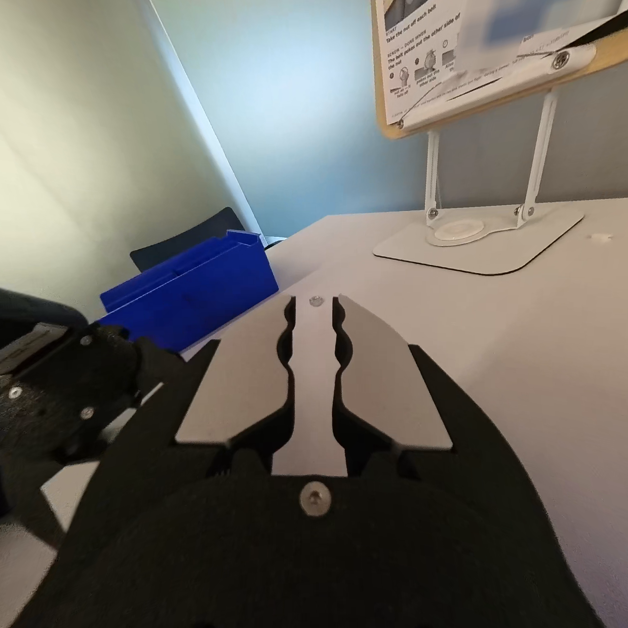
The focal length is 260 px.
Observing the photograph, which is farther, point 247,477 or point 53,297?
point 53,297

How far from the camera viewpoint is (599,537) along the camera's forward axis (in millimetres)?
113

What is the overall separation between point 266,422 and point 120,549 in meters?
0.033

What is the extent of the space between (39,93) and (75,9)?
1.039ft

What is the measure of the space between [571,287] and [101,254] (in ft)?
4.827

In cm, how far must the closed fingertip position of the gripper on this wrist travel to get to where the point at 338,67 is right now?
62.2

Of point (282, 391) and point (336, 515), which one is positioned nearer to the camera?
point (336, 515)

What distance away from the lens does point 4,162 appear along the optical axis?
92.9 centimetres

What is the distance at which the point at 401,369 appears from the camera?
0.081m

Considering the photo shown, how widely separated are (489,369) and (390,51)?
1.474 ft

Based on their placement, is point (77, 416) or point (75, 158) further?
point (75, 158)

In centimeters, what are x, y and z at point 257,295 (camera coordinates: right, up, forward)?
(-9.5, 3.2, 44.2)

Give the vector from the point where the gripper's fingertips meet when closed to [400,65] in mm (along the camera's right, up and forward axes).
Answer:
(122, 337, 226)

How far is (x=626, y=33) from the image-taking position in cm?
20.6

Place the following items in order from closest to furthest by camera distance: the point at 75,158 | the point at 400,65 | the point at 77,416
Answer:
the point at 77,416, the point at 400,65, the point at 75,158

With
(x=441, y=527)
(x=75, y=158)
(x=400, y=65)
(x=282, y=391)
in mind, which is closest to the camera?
(x=441, y=527)

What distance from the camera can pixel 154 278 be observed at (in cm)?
52.5

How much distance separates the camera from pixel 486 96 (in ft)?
0.946

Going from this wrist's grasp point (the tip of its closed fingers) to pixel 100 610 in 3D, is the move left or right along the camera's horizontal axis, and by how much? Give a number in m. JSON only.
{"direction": "left", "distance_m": 0.029}

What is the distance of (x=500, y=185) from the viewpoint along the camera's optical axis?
0.415 m

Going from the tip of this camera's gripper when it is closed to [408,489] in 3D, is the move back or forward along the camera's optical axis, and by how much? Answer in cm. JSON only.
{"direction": "back", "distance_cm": 9.3}

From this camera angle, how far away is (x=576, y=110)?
311 mm

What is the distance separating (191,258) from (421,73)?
0.488m

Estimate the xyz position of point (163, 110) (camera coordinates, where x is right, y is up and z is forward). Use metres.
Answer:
(-0.641, 0.867, 1.122)

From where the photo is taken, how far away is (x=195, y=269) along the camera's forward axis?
0.373 m

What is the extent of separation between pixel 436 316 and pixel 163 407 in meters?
0.254

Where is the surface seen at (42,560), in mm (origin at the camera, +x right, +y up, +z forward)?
(-207, -188, 201)
